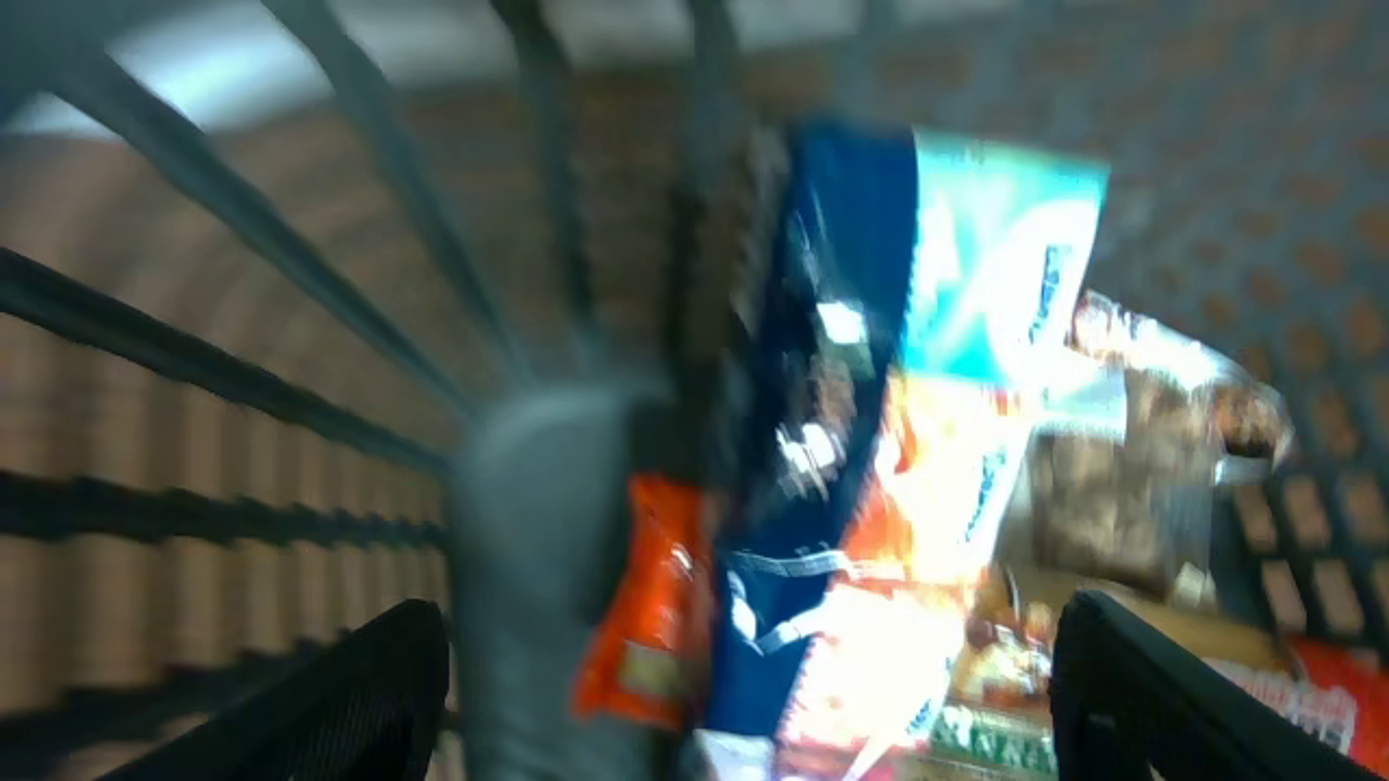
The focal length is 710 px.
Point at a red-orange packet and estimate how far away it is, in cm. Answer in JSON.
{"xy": [647, 651], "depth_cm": 24.7}
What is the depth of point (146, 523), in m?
0.14
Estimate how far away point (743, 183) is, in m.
0.20
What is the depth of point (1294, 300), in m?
0.28
